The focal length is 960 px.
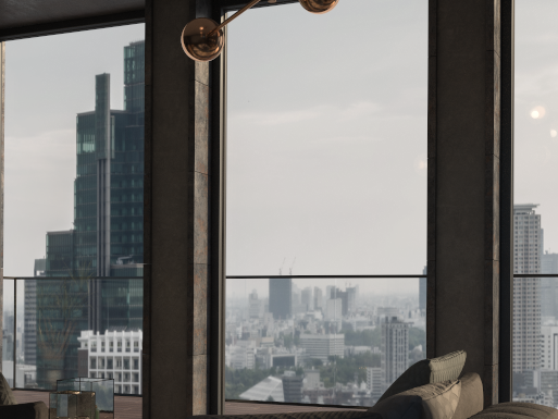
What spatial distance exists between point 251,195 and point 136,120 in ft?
3.48

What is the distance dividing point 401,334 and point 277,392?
92 centimetres

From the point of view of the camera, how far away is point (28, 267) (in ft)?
23.3

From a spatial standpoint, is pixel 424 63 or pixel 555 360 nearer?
pixel 555 360

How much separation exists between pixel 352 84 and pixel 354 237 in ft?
3.22

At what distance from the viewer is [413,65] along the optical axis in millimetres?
6131

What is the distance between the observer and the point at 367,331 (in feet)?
19.9

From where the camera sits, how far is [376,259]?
6.10 m

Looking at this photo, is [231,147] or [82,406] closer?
[82,406]

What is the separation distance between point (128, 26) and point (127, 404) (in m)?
2.69

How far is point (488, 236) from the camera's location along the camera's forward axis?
18.2 feet

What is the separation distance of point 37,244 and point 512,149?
3468 millimetres

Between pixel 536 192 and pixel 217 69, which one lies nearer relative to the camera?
pixel 536 192

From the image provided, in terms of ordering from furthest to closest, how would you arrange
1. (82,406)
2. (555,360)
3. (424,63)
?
(424,63) > (555,360) > (82,406)

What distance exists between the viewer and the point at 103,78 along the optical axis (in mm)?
6981

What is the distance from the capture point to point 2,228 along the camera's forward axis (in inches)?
284

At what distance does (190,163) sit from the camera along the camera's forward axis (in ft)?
20.7

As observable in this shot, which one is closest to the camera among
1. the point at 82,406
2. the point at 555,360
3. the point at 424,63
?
the point at 82,406

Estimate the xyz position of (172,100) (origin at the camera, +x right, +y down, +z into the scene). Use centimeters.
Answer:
(-71, -72, 644)

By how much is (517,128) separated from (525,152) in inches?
6.1

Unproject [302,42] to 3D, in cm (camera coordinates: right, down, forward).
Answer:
(15, -108, 642)

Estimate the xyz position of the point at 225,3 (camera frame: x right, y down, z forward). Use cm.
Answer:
(-36, -138, 662)

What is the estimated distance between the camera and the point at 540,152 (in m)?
5.80
